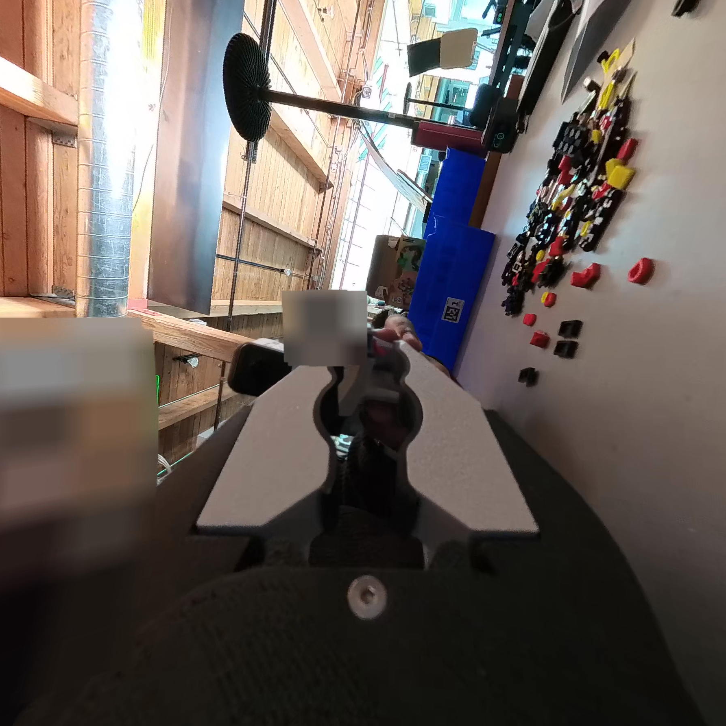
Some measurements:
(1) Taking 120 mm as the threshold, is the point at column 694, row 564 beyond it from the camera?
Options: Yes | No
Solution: No
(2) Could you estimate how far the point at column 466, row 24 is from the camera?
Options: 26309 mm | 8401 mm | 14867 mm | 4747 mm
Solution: 4747 mm
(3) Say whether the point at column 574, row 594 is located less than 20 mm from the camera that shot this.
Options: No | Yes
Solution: No
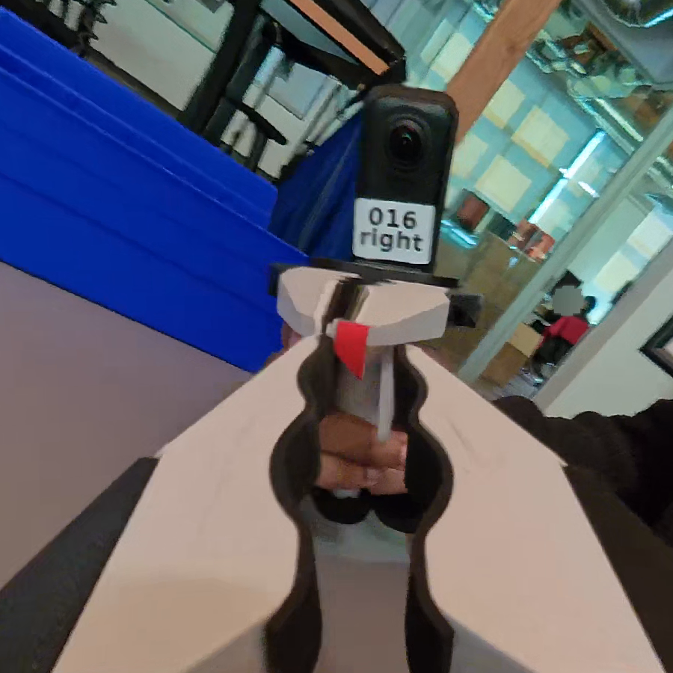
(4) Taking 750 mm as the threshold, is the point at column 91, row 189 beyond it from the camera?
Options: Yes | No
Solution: No
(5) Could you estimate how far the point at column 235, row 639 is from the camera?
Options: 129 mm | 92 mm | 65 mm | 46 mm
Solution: 65 mm
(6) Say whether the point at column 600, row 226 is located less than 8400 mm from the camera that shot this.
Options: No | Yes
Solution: Yes
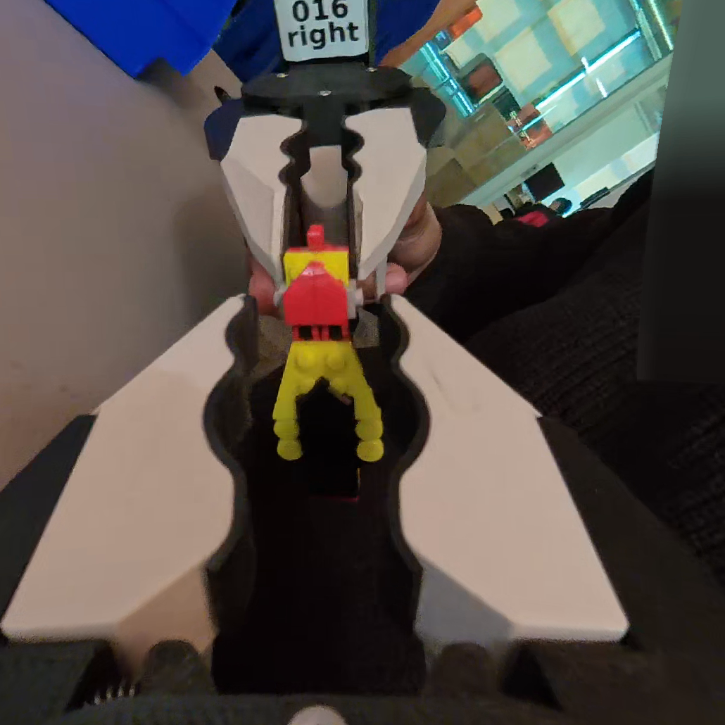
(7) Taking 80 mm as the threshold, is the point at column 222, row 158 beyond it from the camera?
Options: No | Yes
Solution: Yes
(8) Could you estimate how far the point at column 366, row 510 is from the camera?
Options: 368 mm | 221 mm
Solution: 221 mm
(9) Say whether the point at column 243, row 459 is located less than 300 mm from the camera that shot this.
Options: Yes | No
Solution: Yes
